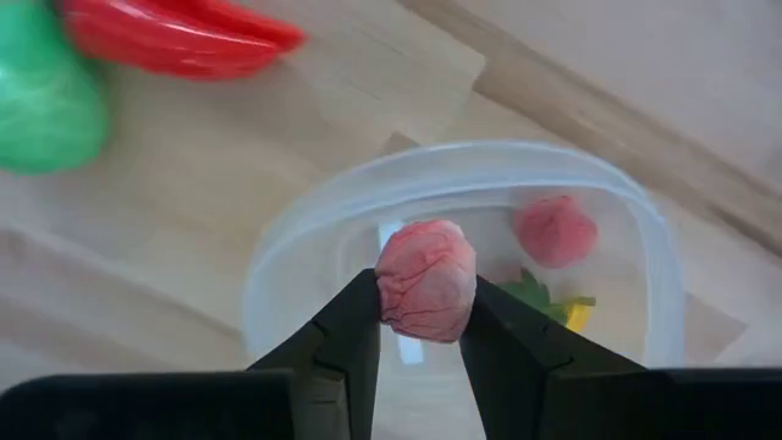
For alignment with the red pepper at pixel (191, 38), how much vertical motion in the tool frame does the gripper need?
up 6.7 cm
Left or right: which way must the jaws travel to line up with the red pepper at pixel (191, 38)?
left
If the hand keeps moving straight where it points, how far until the fingertips are level with the red pepper at pixel (191, 38)?
about 5.7 cm
